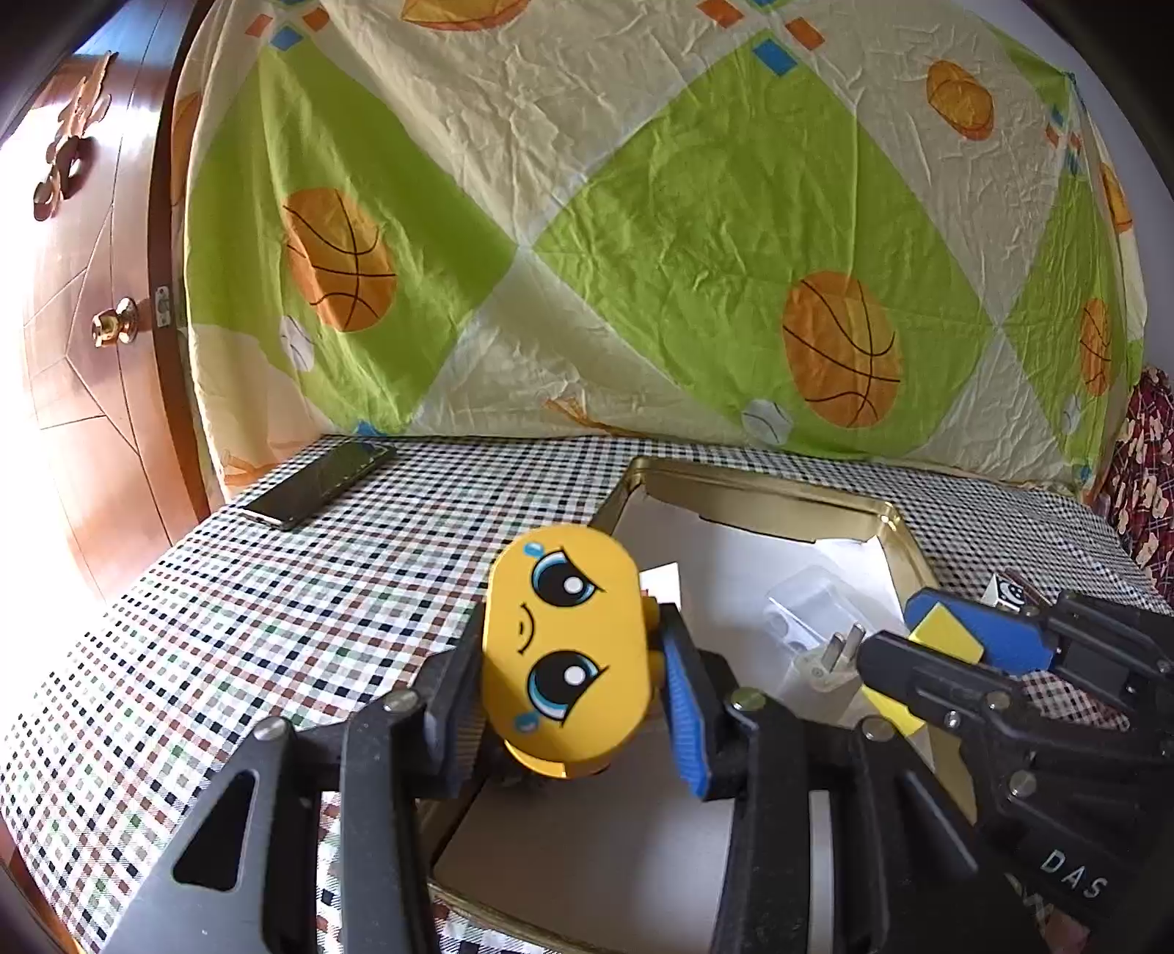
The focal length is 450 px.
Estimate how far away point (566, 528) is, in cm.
11.8
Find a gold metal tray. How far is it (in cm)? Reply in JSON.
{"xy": [723, 494], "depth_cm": 30.5}
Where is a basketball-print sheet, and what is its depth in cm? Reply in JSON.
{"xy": [808, 227], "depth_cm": 31.4}
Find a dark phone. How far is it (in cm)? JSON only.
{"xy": [323, 478], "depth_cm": 36.3}
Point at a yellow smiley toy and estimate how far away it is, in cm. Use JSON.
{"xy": [569, 671], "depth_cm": 9.3}
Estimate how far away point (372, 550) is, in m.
0.284
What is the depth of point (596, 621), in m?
0.101
